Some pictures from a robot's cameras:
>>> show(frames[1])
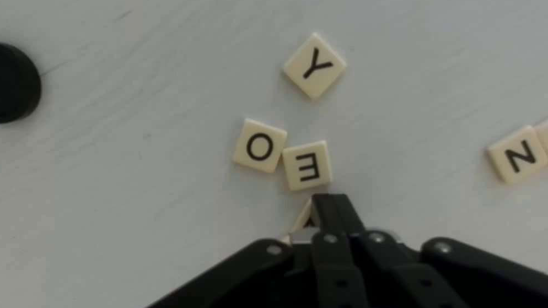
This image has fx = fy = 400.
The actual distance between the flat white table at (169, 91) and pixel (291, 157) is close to 2.2 inches.
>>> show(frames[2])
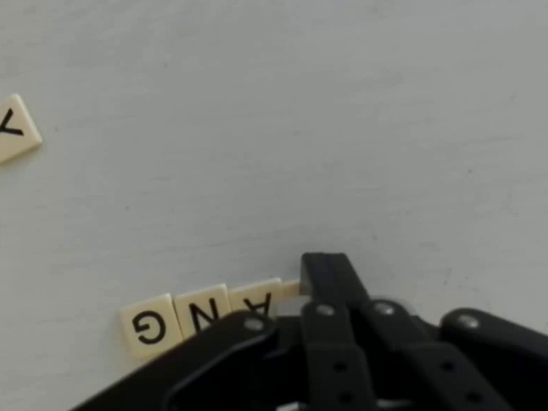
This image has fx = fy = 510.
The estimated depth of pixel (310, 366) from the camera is 3.8 inches.
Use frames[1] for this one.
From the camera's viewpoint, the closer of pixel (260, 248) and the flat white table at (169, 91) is pixel (260, 248).
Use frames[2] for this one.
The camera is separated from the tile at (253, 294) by 7.0 inches.
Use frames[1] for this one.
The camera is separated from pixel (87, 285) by 7.2 inches.
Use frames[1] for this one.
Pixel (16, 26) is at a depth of 6.1 inches.
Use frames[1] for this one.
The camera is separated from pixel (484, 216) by 7.1 inches.
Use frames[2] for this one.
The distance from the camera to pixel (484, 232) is 7.3 inches.
